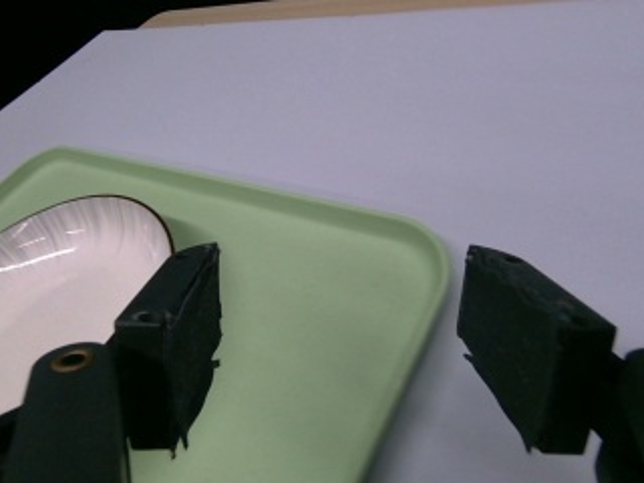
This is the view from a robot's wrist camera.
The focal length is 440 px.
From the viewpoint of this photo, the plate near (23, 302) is 258 mm away.
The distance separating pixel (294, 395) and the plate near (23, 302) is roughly 191 mm.
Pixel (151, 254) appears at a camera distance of 237 mm.
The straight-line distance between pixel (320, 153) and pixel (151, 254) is 119 mm.
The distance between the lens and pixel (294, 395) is 180 mm.
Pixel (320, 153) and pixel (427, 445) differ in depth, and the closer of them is pixel (427, 445).
